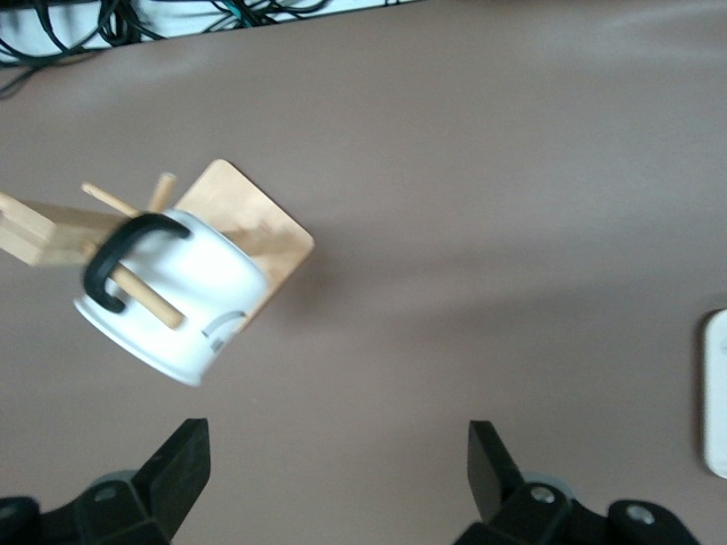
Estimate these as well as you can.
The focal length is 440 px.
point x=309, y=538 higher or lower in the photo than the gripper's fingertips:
lower
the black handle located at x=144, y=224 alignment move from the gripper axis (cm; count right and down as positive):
-11, -8
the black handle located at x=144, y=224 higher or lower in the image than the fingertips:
higher
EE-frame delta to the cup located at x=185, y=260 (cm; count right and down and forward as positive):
-10, -6, +10
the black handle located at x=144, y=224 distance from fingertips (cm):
16
